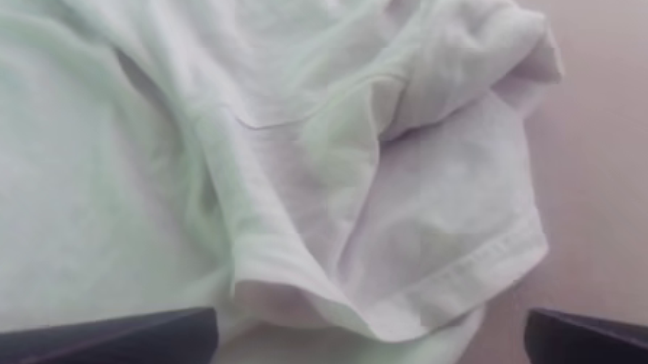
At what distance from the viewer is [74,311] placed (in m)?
0.21

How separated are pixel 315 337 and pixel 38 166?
0.19 metres

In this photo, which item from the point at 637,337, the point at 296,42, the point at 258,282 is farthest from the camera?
the point at 296,42

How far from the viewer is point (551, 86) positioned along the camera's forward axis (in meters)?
0.25

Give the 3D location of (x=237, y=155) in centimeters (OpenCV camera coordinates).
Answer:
(-3.5, -1.1, 19.9)

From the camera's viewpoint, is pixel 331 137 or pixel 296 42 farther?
pixel 296 42

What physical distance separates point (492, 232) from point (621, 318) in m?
0.08

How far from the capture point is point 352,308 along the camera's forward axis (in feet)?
0.54

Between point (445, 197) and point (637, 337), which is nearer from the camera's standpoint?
point (637, 337)

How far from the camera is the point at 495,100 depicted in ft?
0.70

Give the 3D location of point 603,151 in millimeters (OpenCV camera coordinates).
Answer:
(145, -17, 231)

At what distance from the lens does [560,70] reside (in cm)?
23.2

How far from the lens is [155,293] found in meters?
0.22

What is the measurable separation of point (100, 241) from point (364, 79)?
15.0 centimetres

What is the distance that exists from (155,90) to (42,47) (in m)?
0.12

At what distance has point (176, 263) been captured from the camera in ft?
0.73

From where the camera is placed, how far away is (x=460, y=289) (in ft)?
0.59

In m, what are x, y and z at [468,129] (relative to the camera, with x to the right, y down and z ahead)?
(0.061, -0.022, 0.205)

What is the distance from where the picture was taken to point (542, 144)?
23.6 cm

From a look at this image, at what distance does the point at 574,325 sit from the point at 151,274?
19.0 cm

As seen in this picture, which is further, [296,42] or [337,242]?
[296,42]

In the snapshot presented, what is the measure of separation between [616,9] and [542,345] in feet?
0.93

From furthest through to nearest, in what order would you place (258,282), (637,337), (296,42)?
(296,42) > (258,282) > (637,337)
